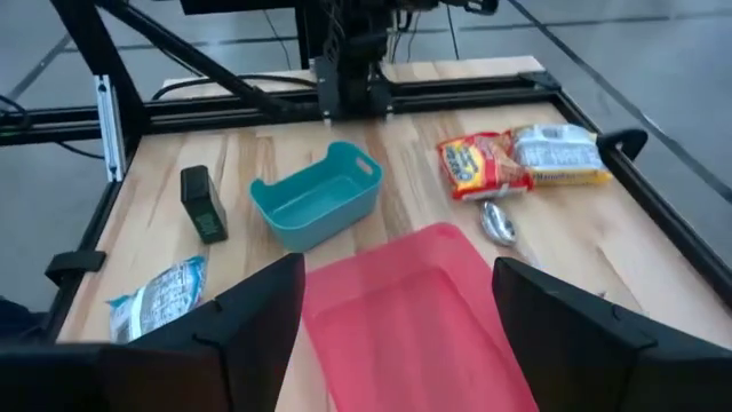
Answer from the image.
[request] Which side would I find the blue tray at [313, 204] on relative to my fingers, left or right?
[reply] left
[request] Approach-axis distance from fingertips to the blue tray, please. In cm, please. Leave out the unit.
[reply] 38.4
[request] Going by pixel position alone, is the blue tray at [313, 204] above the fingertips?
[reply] yes
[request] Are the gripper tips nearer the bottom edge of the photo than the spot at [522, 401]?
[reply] no
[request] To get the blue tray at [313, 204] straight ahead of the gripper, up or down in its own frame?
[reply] down
